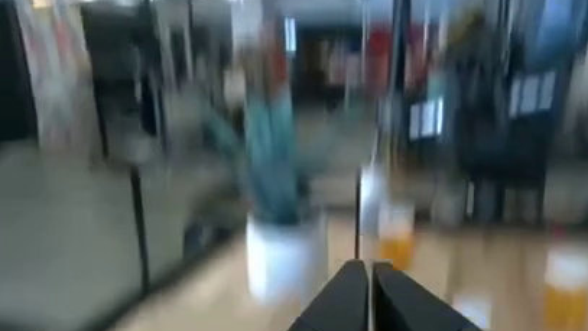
Give the depth of point (567,194) relative to the camera. (in m) Answer: 0.586 m
Let me know the depth of point (221,276). (in m) Answer: 0.421 m
I'm checking: point (500,223) further than 0.9 m from the camera? Answer: no
Point (574,207) — depth (m)? Answer: 0.548 m
Is point (486,227) set back farther from the camera than point (554,312)? Answer: yes
If you stretched a string from point (221,276) straight to point (567,194), how long would it be (m)? Answer: 0.458 m
